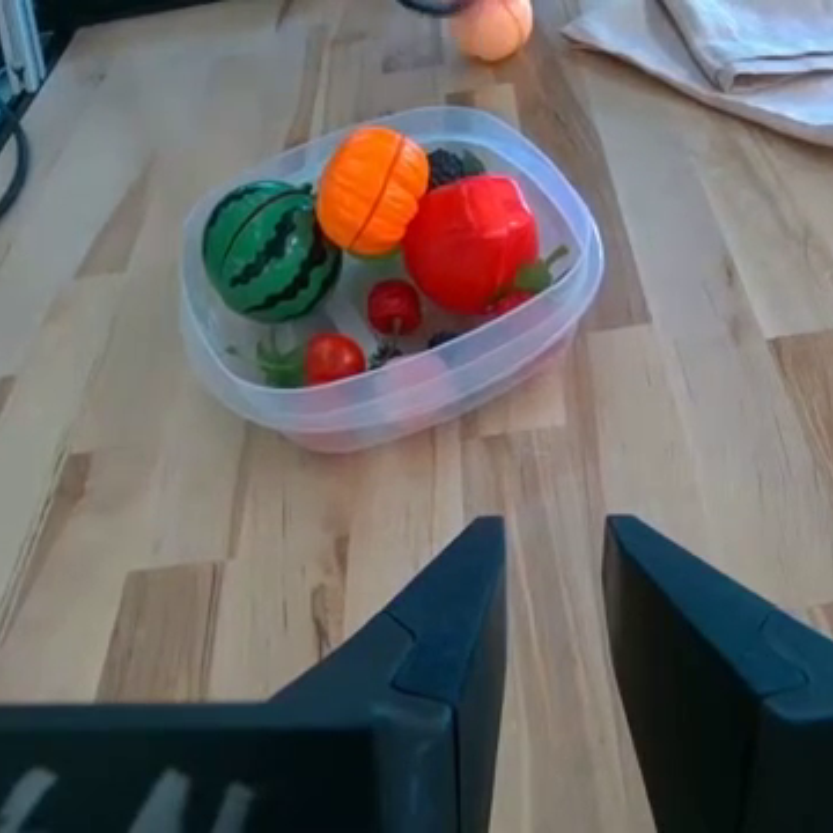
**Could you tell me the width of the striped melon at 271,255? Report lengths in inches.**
about 2 inches

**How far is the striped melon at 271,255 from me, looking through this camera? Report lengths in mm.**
about 300 millimeters

